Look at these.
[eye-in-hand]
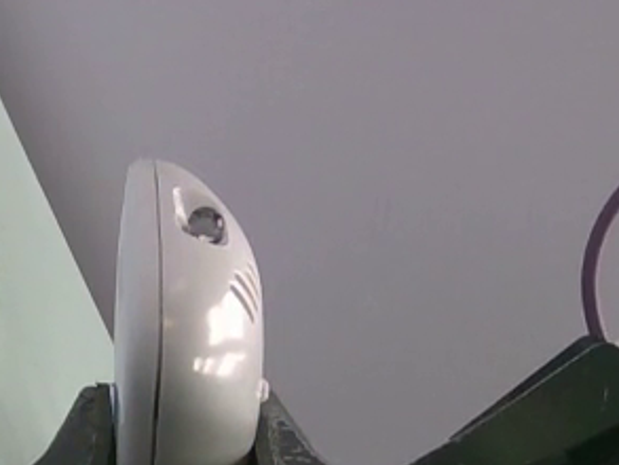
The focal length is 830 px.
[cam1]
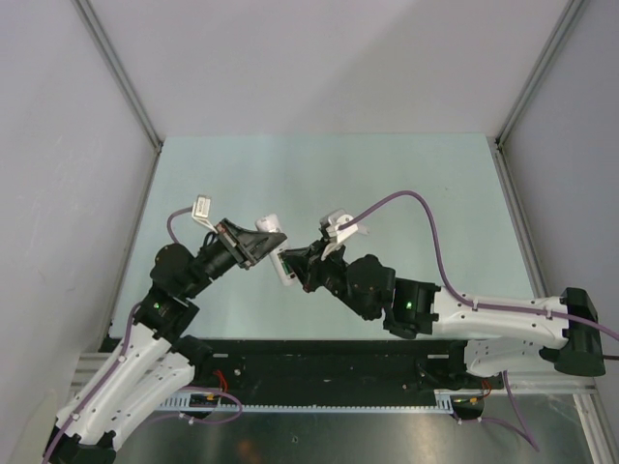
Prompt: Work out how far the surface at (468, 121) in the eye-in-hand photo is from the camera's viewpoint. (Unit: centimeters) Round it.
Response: about 82 centimetres

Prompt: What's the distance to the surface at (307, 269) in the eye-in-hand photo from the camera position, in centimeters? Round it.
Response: about 85 centimetres

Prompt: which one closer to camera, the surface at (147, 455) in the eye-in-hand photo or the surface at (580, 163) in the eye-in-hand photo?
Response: the surface at (147, 455) in the eye-in-hand photo

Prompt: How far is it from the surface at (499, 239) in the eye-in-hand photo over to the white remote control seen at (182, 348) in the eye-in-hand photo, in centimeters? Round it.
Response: about 75 centimetres

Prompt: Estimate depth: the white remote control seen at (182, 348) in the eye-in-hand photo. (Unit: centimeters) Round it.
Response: about 10 centimetres

